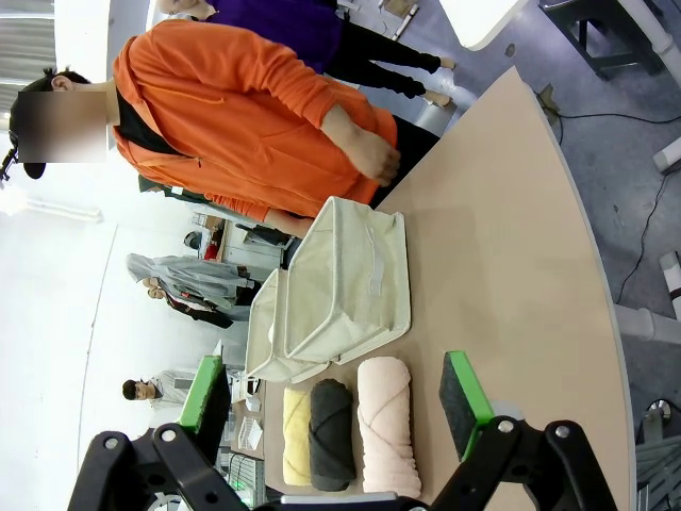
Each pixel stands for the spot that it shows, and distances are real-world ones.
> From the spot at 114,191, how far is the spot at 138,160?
469.1 centimeters
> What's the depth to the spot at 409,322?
57.3 centimeters
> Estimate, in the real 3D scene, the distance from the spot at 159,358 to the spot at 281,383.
426.5 centimeters
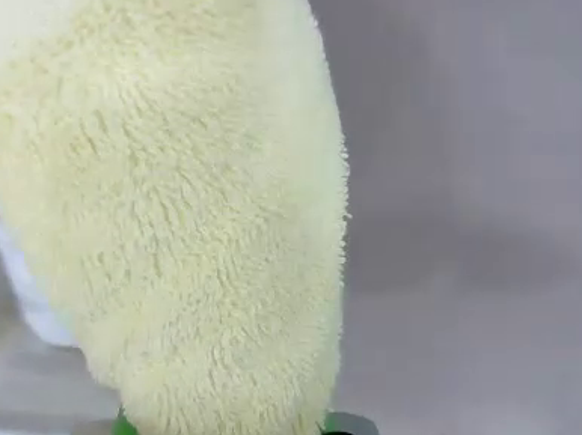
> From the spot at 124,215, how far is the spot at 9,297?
32.0 centimeters
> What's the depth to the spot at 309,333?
10.8 centimeters
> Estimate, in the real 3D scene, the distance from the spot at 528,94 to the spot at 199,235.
28.0 centimeters
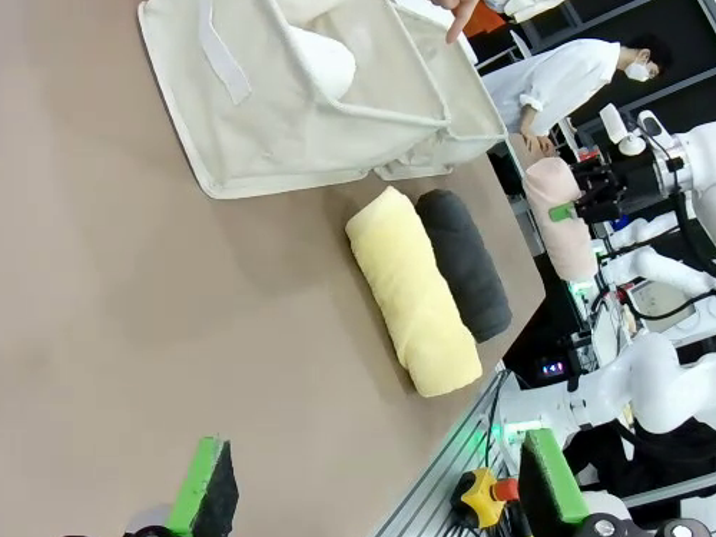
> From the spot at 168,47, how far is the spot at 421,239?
31.5 centimeters
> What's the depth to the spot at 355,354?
50.1 centimeters
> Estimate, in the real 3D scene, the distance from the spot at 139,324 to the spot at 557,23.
441.4 centimeters
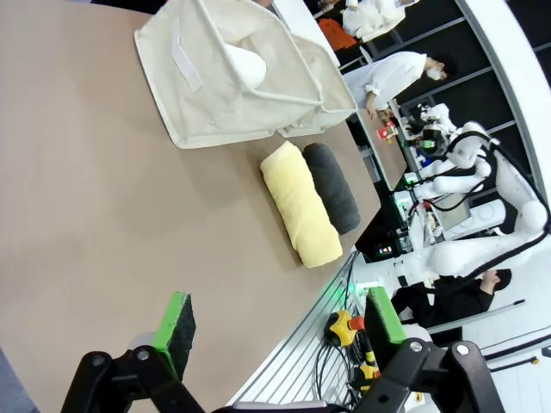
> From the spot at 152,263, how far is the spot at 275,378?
43.8 centimeters
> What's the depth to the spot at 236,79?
34.0 centimeters
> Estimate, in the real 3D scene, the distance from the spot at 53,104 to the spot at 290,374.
68.7 centimeters
